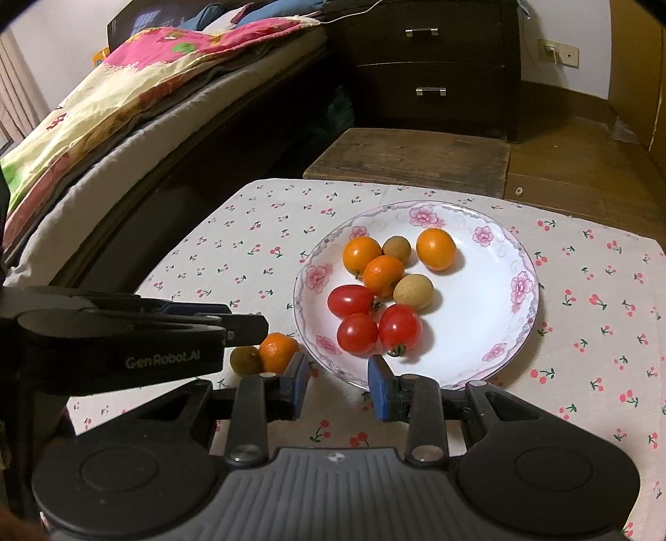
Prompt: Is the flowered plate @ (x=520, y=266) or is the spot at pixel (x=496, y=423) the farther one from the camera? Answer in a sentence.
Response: Out of the flowered plate @ (x=520, y=266) and the spot at pixel (x=496, y=423), the one further from the camera is the flowered plate @ (x=520, y=266).

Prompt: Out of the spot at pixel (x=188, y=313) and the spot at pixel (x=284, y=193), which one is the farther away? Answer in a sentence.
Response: Between the spot at pixel (x=284, y=193) and the spot at pixel (x=188, y=313), the one that lies farther from the camera is the spot at pixel (x=284, y=193).

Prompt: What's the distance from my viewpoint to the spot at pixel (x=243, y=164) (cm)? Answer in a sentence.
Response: The estimated depth of the spot at pixel (x=243, y=164) from the camera is 56.0 cm.

